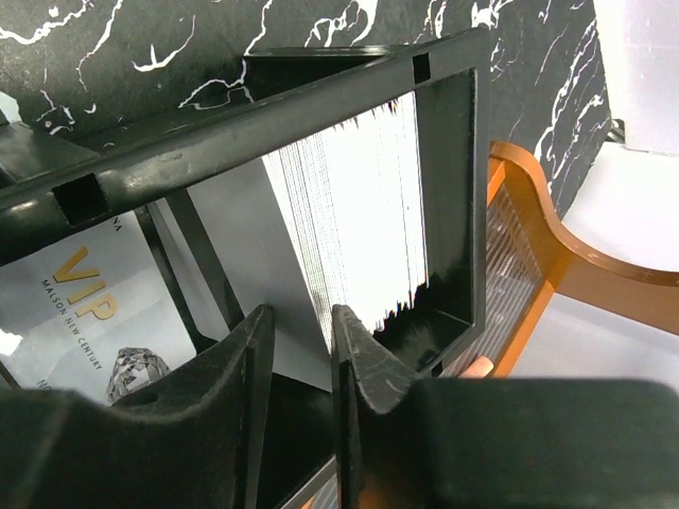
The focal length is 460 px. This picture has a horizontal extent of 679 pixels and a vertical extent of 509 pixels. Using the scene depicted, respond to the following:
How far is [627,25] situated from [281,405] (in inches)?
16.15

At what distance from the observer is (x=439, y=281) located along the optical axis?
0.179 m

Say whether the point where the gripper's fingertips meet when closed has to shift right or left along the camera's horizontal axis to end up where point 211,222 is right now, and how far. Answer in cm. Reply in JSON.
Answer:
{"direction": "left", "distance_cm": 2.5}

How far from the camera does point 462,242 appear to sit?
0.166m

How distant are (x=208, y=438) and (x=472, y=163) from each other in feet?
0.391

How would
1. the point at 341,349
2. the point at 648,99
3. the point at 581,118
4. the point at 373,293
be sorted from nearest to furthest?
the point at 341,349
the point at 373,293
the point at 581,118
the point at 648,99

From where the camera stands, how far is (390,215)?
5.99 inches

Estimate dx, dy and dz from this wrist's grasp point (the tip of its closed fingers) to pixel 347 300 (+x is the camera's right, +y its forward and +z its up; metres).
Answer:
(0.015, 0.000, 0.004)

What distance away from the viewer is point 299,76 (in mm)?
153

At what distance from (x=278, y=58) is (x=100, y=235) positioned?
84 mm

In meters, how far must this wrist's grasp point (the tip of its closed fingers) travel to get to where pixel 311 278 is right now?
0.022

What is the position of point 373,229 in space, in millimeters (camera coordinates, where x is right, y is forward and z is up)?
(11, 148, 8)

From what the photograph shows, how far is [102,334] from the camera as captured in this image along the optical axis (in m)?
0.147

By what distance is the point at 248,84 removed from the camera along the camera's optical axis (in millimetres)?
174

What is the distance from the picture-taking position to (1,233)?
0.200ft

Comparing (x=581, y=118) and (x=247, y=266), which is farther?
(x=581, y=118)

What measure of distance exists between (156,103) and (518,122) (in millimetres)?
258

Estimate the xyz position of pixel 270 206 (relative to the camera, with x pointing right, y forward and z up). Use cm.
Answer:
(-1.8, 11.8, 1.2)

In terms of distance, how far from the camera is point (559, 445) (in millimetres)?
31

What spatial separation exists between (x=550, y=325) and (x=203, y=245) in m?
0.390

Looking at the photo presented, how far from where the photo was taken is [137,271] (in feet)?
0.490

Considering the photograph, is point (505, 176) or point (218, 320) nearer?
point (218, 320)

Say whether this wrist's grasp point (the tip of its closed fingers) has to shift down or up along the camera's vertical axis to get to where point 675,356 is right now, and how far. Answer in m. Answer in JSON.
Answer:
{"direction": "down", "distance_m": 0.064}

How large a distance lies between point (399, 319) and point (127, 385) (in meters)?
0.104

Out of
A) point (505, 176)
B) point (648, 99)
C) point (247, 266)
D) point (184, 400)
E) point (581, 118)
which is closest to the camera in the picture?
point (184, 400)

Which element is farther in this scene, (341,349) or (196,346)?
(196,346)

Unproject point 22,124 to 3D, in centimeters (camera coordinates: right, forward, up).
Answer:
(-8.9, 12.6, 3.7)
